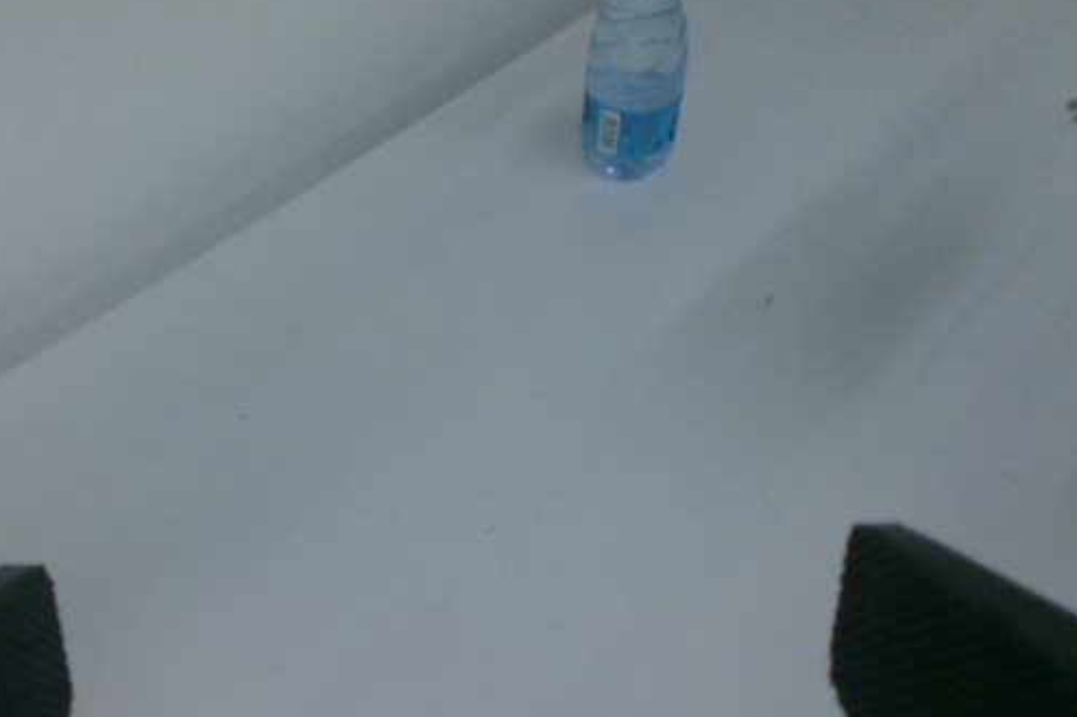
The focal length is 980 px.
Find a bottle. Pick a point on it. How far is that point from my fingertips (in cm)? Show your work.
Where the fingertips would meet: pixel (449, 619), depth ~ 11.9 cm
Bottle: pixel (637, 53), depth ~ 62.6 cm
Ahead = object depth - fingertip depth = 62.6 - 11.9 = 50.7 cm
Right of the fingertips ~ 13.5 cm
Down from the fingertips ~ -23.7 cm
Straight-line distance = sqrt(ahead**2 + right**2 + down**2) = sqrt(50.7**2 + 13.5**2 + (-23.7)**2) = 57.6 cm
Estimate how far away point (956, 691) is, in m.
0.096
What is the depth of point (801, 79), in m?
0.728
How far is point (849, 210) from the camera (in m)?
0.642
